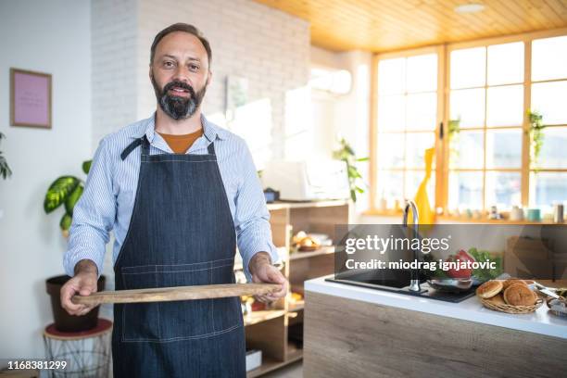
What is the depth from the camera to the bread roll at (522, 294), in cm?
199.5
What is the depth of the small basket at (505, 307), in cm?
196.4
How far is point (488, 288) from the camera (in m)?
2.071
